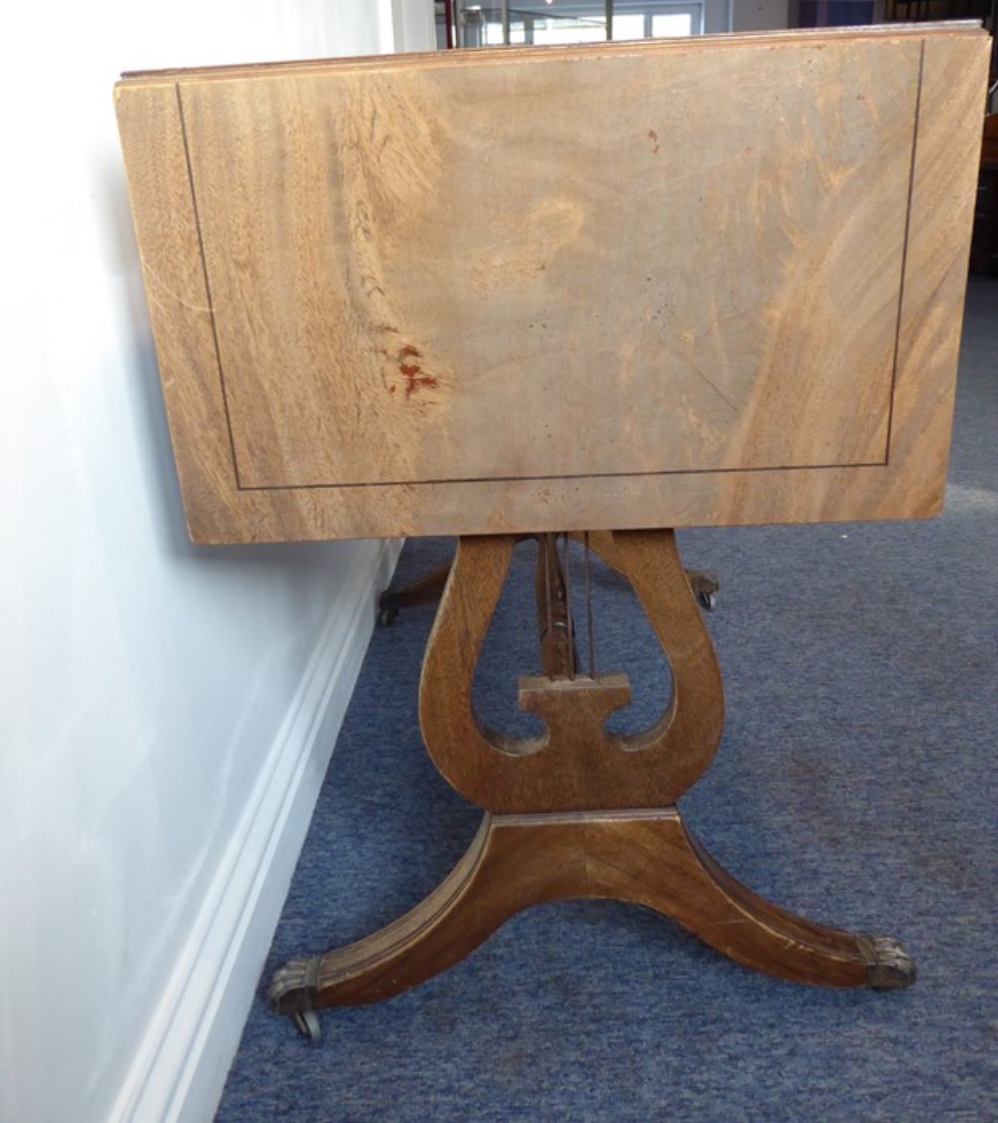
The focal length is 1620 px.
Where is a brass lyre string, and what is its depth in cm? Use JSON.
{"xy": [589, 605], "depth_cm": 146.7}
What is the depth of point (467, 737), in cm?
145.3
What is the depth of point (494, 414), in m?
1.263
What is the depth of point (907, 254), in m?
1.218
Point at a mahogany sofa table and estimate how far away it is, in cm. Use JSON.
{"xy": [565, 385], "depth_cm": 125.3}
